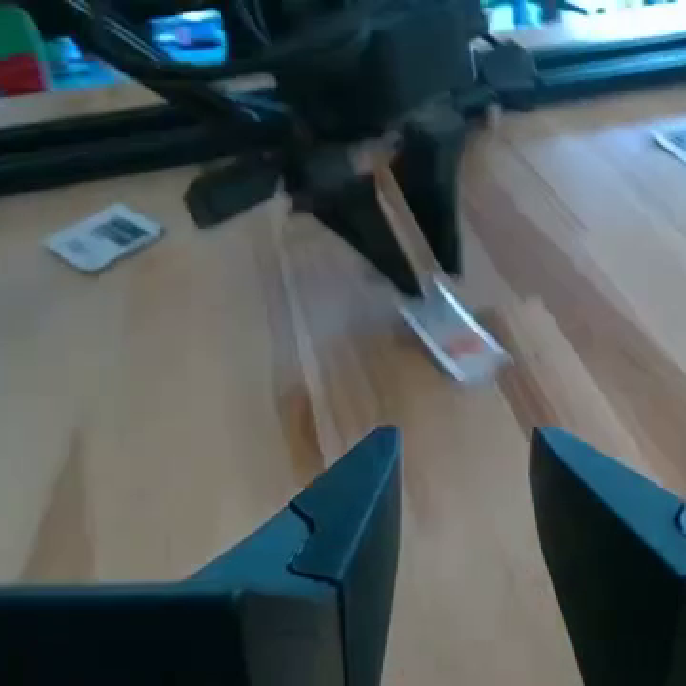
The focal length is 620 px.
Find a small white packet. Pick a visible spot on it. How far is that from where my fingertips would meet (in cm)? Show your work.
Where the fingertips would meet: at (478, 448), depth ≈ 10.9 cm
Small white packet: at (113, 231), depth ≈ 39.1 cm
Ahead = object depth - fingertip depth = 39.1 - 10.9 = 28.2 cm
Right of the fingertips ≈ -20.4 cm
Down from the fingertips ≈ -9.0 cm
Total distance = sqrt(ahead^2 + right^2 + down^2) = sqrt(28.2^2 + (-20.4)^2 + (-9.0)^2) = 35.9 cm
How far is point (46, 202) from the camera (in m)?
0.421
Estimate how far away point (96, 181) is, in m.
0.440
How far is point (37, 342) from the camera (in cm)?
32.3
